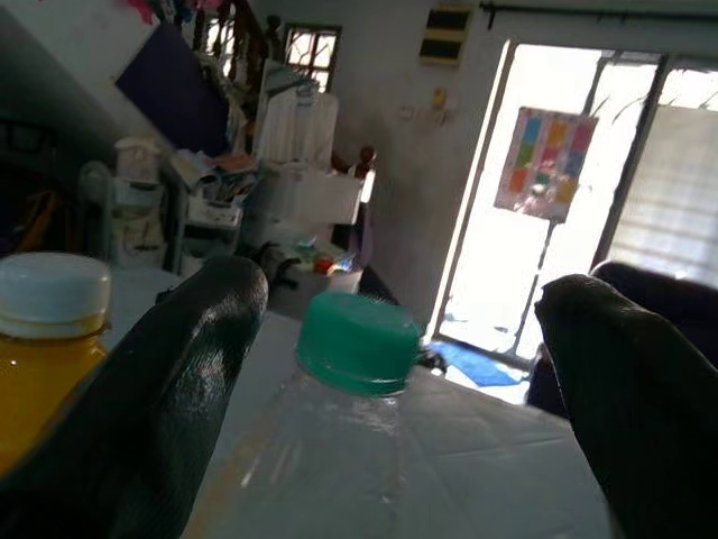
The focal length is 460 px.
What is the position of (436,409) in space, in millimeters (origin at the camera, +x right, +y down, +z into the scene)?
(93, 175, 540)

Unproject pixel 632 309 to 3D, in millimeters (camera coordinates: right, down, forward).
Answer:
(48, 8, 80)

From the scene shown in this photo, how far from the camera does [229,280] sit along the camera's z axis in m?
0.086

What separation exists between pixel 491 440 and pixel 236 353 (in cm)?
48.9

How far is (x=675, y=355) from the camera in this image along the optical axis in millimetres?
68

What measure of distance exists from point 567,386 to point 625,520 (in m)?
0.024

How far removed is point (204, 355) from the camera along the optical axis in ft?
0.224

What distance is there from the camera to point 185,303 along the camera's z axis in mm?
73

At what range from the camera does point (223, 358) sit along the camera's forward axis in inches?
2.96

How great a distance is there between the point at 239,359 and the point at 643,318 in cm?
7.2

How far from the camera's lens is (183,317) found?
69 millimetres

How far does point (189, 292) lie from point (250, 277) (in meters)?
0.016

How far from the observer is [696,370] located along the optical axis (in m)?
0.065

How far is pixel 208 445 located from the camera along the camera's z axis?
0.073 metres

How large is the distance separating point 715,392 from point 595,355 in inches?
0.74

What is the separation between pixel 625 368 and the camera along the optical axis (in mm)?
71

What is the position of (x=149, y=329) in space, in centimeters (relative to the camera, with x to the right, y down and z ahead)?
(-3.1, 1.0, 6.7)
